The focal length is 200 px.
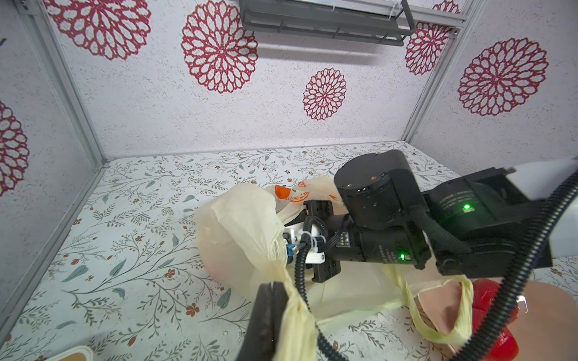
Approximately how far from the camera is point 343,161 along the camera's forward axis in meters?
0.670

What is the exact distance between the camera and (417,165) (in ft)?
2.459

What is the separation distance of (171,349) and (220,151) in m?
0.489

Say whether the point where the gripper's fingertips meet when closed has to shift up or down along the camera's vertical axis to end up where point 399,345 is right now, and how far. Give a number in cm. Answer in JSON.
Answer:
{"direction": "down", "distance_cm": 17.7}

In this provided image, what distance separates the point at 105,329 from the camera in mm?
278

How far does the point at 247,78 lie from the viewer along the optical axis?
2.000 ft

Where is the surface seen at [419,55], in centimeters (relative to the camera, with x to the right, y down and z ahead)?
(53.2, -42.5, 74.2)

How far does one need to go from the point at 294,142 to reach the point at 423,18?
1.806 feet

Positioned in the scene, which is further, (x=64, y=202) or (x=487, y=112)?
(x=487, y=112)

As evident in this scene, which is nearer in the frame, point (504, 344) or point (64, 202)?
point (504, 344)

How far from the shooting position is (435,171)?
722mm

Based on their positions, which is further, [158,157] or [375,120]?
[375,120]

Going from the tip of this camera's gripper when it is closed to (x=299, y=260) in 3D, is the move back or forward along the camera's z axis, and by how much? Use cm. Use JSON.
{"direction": "forward", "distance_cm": 10.5}

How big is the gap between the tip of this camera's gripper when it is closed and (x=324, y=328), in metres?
0.262

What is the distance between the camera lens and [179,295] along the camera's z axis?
32.2 cm

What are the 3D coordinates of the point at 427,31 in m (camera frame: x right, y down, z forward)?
(0.532, -0.478, 0.699)

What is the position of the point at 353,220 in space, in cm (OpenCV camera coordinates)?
(8.5, 4.3, 21.8)

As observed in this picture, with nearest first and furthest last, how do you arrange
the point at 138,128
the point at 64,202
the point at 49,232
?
1. the point at 49,232
2. the point at 64,202
3. the point at 138,128

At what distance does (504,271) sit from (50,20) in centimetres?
80.9

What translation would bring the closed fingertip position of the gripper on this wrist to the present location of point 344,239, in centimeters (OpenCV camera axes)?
(8.1, 1.7, 14.1)

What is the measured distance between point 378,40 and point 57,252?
902 millimetres

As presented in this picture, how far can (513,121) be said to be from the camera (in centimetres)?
63.1

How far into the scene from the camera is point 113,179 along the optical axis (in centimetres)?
50.9

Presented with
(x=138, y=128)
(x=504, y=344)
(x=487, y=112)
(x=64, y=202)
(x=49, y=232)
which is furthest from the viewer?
(x=487, y=112)

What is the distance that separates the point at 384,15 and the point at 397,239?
2.249 feet

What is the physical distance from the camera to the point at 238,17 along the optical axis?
52.3 cm

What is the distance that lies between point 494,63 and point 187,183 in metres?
1.027
